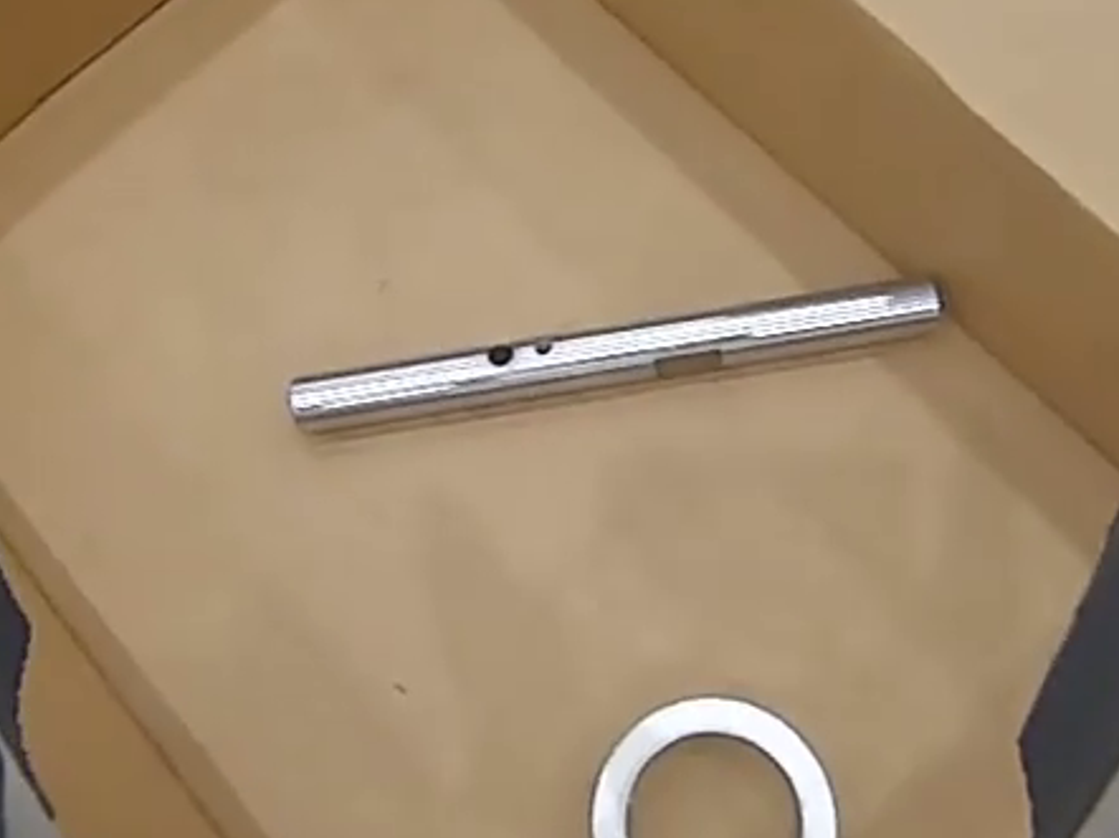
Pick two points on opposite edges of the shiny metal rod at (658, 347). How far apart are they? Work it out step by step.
Actual span ≈ 15.1 cm
Opposite edges: (289, 409), (941, 300)
Span in pixels = √((941 − 289)² + (409 − 300)²) = 661 px
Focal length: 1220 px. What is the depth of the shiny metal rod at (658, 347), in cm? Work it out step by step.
Distance = focal length × actual span / span in pixels = 1220 × 15.1 / 661 = 27.9 cm
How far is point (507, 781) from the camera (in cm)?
26.2
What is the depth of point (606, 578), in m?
0.275
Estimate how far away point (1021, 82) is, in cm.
24.1
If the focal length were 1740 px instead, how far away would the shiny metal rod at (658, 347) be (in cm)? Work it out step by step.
Distance = focal length × actual span / span in pixels = 1740 × 15.1 / 661 = 39.7 cm
